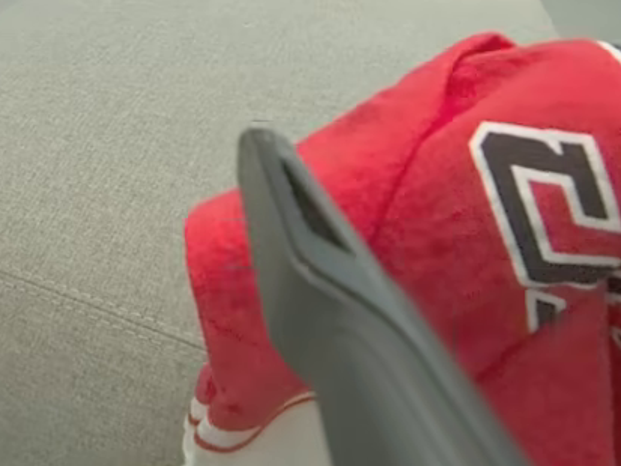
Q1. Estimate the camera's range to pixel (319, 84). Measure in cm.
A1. It's about 53.2 centimetres away.

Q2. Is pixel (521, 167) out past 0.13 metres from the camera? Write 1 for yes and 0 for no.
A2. 1

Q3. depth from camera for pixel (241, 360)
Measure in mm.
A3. Roughly 183 millimetres.

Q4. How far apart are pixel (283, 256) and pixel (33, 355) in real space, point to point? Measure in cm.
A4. That's roughly 28.8 centimetres.

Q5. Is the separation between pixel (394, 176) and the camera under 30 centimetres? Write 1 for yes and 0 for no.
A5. 1

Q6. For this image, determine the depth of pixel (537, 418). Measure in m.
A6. That's 0.204 metres.

